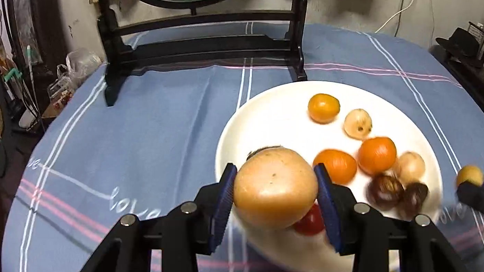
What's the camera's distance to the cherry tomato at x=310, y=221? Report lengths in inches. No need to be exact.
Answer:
Approximately 6 in
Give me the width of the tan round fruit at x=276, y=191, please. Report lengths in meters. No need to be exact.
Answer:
Approximately 0.04 m
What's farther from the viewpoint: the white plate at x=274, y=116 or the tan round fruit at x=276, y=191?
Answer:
The white plate
